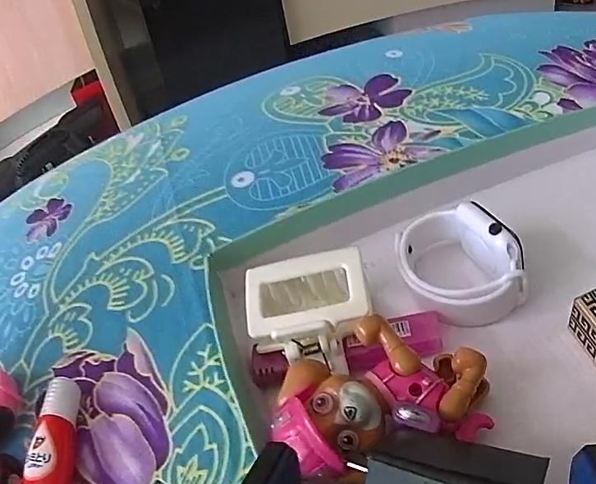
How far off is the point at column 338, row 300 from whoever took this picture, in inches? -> The range from the camera to the point at column 338, row 300 is 7.9 in.
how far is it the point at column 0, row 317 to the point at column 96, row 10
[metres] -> Between the point at column 0, row 317 and the point at column 96, row 10, the distance is 0.866 m.
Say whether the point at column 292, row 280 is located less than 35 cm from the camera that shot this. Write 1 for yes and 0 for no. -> 1
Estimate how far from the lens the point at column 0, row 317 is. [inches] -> In this image, the depth of the point at column 0, row 317 is roughly 11.5 in.
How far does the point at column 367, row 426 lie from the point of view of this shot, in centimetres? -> The camera sees the point at column 367, row 426 at a depth of 15.6 cm.
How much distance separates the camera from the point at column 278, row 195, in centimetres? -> The camera sees the point at column 278, row 195 at a depth of 30.0 cm.
